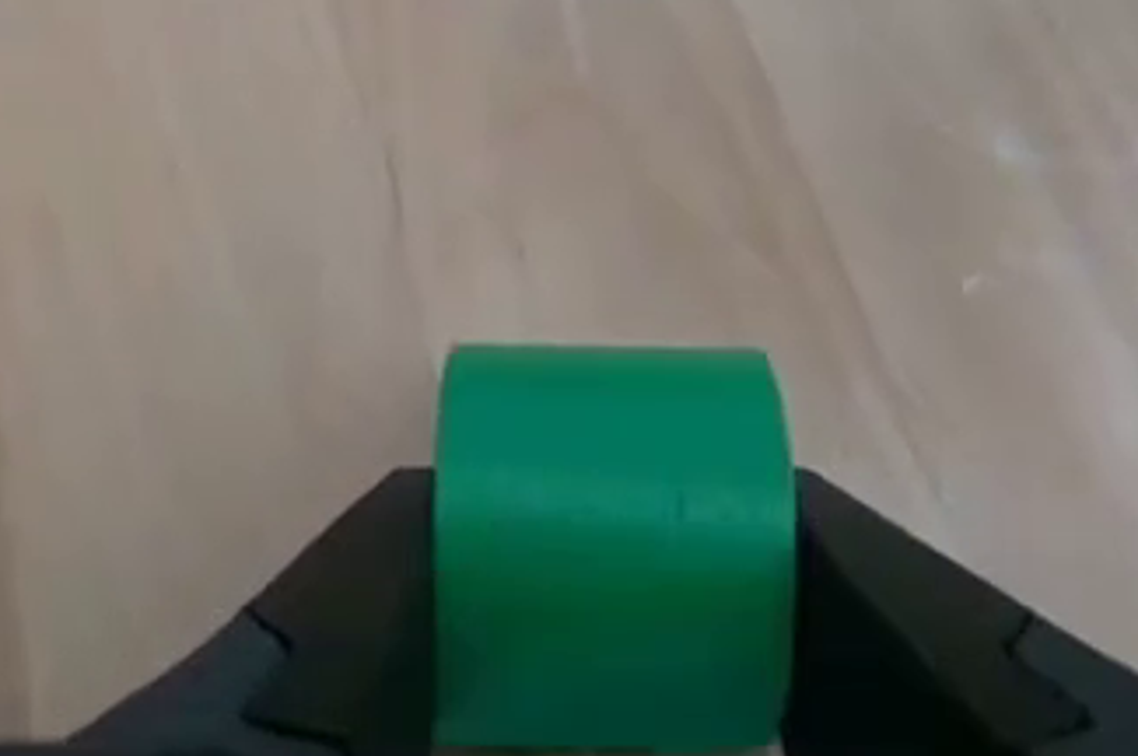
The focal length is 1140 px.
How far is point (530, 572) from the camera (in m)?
0.089
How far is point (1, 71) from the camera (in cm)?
13.7
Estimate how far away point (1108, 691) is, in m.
0.063
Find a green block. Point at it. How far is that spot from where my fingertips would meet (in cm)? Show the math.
Where the fingertips would meet: pixel (605, 510), depth ≈ 10.9 cm
Green block: pixel (614, 488), depth ≈ 9.0 cm
Ahead = object depth - fingertip depth = 9.0 - 10.9 = -1.9 cm
Right of the fingertips ≈ -0.1 cm
Down from the fingertips ≈ -0.5 cm
Distance = sqrt(ahead^2 + right^2 + down^2) = sqrt((-1.9)^2 + (-0.1)^2 + (-0.5)^2) = 2.0 cm
